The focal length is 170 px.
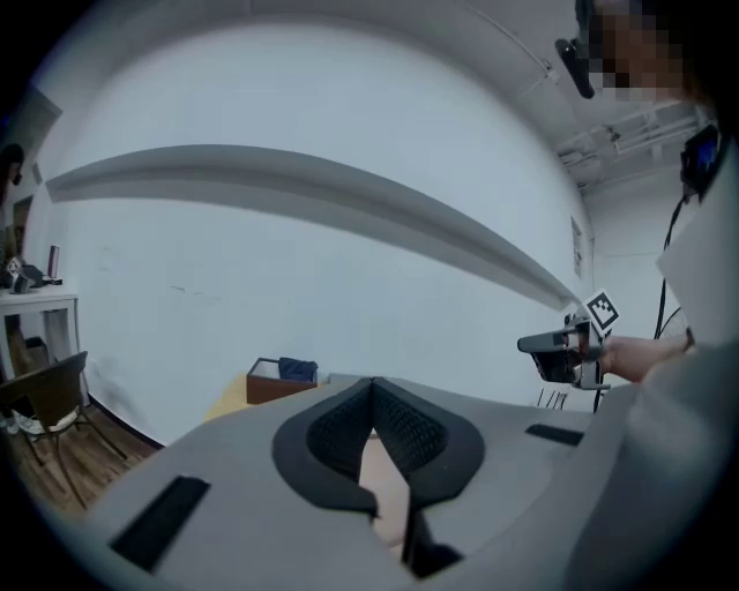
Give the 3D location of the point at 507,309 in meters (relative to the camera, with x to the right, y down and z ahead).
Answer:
(0.837, 0.091, 0.900)

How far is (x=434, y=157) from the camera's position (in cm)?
52.7

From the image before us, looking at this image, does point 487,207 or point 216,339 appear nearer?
point 216,339

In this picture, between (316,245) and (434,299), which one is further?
(434,299)

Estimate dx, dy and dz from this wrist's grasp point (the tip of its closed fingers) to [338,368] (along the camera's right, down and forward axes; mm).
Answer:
(-127, 230, 523)

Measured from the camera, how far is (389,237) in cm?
66.7

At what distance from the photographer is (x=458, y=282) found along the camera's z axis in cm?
77.5

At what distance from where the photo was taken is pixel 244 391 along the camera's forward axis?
42.4 centimetres

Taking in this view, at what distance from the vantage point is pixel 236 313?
0.524 meters

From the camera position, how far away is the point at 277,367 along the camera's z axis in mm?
512

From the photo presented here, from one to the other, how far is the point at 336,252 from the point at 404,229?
29.6 cm

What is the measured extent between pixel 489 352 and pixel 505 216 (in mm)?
735

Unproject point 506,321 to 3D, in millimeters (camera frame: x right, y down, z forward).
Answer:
(834, 162, 903)

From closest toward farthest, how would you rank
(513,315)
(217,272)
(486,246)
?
(217,272)
(486,246)
(513,315)

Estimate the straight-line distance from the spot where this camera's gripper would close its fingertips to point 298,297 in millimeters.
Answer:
542

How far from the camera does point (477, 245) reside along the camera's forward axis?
801 mm

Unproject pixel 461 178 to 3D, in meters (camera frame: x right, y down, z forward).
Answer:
(0.358, -0.459, 0.563)

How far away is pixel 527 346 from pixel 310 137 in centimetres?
73.7

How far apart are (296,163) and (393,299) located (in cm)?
59.3

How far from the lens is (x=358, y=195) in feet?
1.991

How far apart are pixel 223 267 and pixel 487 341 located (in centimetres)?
128.2

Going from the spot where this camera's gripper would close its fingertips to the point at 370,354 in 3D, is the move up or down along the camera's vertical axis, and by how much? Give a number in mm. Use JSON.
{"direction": "down", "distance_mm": 183}

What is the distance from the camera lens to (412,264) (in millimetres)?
701

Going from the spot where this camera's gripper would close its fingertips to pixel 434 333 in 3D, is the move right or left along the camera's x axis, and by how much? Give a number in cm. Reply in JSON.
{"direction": "right", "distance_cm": 28.3}

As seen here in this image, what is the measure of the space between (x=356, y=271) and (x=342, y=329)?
0.722ft

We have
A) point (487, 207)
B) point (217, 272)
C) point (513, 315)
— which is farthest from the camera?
point (513, 315)
